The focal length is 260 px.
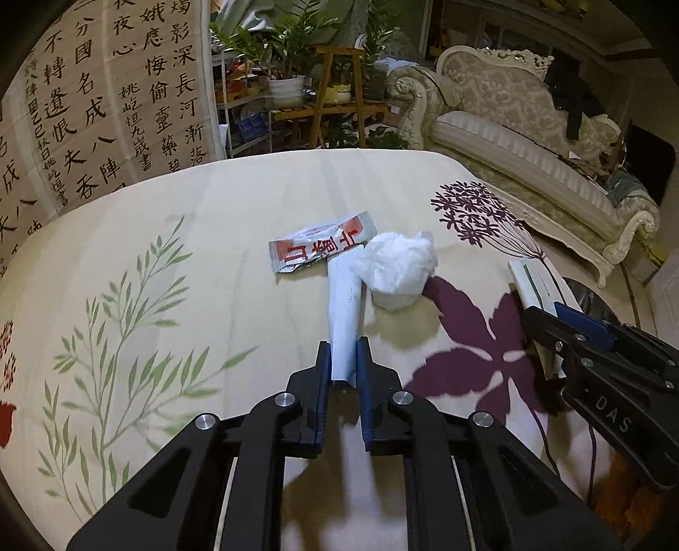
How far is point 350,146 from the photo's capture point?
46.71 inches

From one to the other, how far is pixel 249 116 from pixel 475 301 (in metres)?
1.327

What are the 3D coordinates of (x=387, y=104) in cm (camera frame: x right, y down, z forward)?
(21.6, -87.1, 101.9)

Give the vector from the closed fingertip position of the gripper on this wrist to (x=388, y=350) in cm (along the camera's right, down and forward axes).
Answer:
(2.4, 0.0, 0.4)

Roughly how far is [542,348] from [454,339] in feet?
0.199

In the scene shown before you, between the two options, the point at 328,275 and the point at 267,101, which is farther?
the point at 267,101

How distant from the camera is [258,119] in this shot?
106.9cm

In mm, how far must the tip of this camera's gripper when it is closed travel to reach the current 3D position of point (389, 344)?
26

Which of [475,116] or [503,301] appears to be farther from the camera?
[475,116]

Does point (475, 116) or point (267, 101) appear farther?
point (475, 116)

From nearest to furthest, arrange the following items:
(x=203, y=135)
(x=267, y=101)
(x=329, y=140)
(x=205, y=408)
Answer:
(x=205, y=408)
(x=203, y=135)
(x=267, y=101)
(x=329, y=140)

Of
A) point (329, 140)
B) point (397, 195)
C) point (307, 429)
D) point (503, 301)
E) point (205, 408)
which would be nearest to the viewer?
point (307, 429)

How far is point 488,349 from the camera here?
0.445ft

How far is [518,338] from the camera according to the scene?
0.140 m

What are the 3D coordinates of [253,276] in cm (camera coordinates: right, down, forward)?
(-5.8, -0.6, 16.1)

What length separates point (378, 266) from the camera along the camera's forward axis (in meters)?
0.131

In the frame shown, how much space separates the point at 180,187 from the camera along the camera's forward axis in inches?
9.07

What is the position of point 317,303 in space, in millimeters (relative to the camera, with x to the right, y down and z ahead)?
(-15, 11, 151)

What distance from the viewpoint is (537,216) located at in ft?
3.786

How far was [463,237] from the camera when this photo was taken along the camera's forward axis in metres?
0.195

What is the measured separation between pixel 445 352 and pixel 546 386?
78mm

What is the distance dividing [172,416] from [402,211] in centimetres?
22.2

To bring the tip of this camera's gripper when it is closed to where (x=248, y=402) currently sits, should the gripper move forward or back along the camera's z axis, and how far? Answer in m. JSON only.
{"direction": "back", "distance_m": 0.019}

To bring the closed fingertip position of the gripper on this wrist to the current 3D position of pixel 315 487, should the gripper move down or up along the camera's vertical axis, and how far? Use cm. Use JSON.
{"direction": "down", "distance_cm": 5.4}

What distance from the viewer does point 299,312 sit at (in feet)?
0.478

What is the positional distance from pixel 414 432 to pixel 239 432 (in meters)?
0.052

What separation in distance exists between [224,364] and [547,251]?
1.688m
